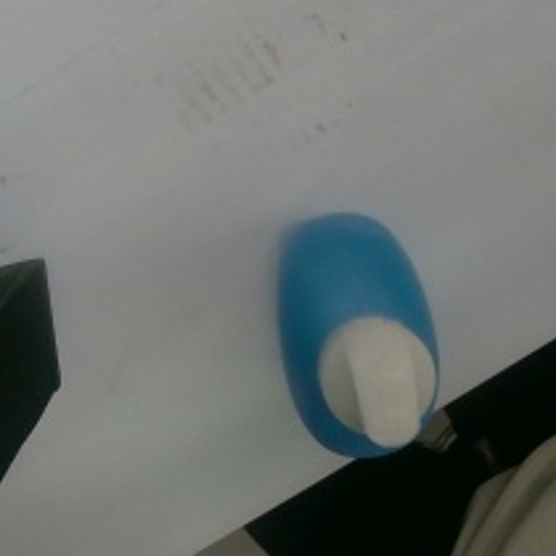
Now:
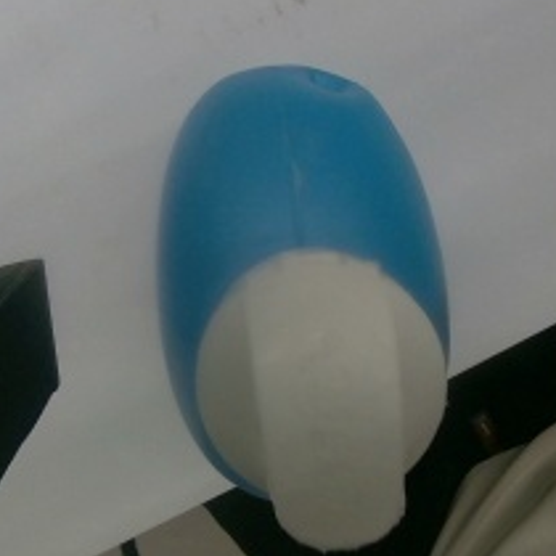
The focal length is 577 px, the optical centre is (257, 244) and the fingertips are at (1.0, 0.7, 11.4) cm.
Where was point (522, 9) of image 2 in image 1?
[485, 119]
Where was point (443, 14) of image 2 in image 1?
[425, 129]
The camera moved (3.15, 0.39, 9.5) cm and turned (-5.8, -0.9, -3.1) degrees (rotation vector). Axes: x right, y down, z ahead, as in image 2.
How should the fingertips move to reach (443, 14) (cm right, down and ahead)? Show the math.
In image 1: (425, 129)
Lens distortion: small
With the camera's turn undone = (425, 129) rotated by (5.8, 0.9, 3.1) degrees = (447, 76)
Shift in y = 76 - 14 = 62 px
Pixels from centre = 76 - 244 = -168 px
Depth = (focal length × move down - pixels from centre × move ahead) / shift = (577 × 0.39 - (-168) × 9.5) / 62 = (225.03 - (-1596)) / 62 = 1821.03 / 62 = 29.4 cm
Right of the camera = (x - centre x) × depth / focal length = (443 - 257) × 29.4 / 577 = 9.5 cm
Down from the camera = (y - centre y) × depth / focal length = (14 - 244) × 29.4 / 577 = -11.7 cm
From the fingertips = (right, down, depth) - fingertips = (9.5, -11.7, 29.4) - (1.0, 0.7, 11.4) = (8.5, -12.4, 18.0) cm
Would the fingertips close on that exact spot? no
